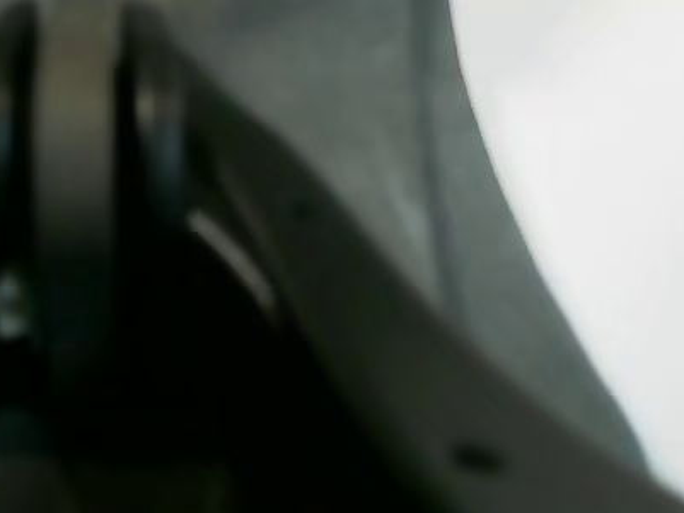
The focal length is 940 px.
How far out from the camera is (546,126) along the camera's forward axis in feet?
0.460

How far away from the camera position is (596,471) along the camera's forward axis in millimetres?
64

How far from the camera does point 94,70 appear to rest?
0.094m

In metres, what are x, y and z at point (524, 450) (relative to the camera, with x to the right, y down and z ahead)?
(0.010, 0.012, 0.065)

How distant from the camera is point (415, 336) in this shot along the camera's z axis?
0.240 ft

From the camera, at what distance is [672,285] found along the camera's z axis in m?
0.138

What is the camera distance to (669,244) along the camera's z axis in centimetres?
13.9

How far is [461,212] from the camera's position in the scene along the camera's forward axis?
5.35 inches

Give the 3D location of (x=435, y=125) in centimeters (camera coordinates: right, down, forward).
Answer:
(1.2, -1.9, 13.7)

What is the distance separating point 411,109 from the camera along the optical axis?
13.6 cm

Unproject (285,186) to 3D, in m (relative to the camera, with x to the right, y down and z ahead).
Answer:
(-0.005, -0.006, 0.085)

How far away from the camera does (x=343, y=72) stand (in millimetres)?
134
